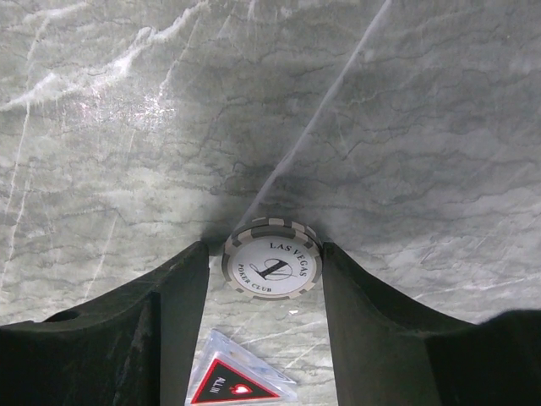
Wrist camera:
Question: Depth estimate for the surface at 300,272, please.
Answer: 0.146 m

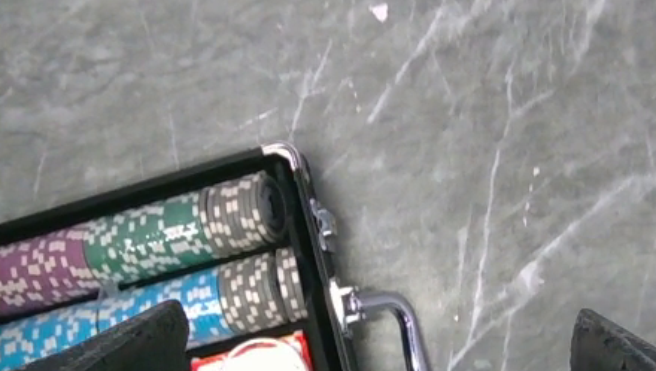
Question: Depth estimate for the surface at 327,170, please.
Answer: 0.389 m

